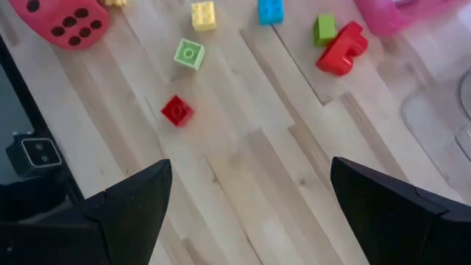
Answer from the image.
To get to the small red square block located at (177, 110) in this view, which way must the blue block located at (266, 10) slide, left or right? Answer in JSON. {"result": "left"}
With the pale green block located at (190, 51) as the reference, is the blue block located at (266, 10) to its left or right in the image? Answer in JSON. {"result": "right"}
Which direction on screen, down or up, brings the blue block located at (266, 10) to the small red square block located at (177, 110)? Answer in JSON. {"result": "down"}
which direction should the gripper slide sideways so it gets closer to the yellow block located at (203, 15)? Answer in JSON. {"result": "left"}
